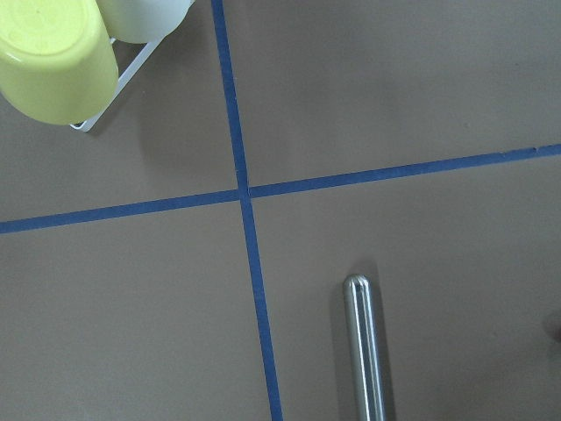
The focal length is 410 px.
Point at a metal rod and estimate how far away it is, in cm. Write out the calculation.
Pixel: (357, 289)
Endpoints: (351, 349), (378, 346)
Span in pixels = sqrt((378 - 351)**2 + (349 - 346)**2) = 27 px
Actual span ~ 2.4 cm
Distance from the camera = focal length * actual span / span in pixels = 410 * 2.4 / 27 = 36.4 cm
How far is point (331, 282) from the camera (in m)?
0.363
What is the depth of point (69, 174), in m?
0.352
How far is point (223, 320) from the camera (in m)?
0.360
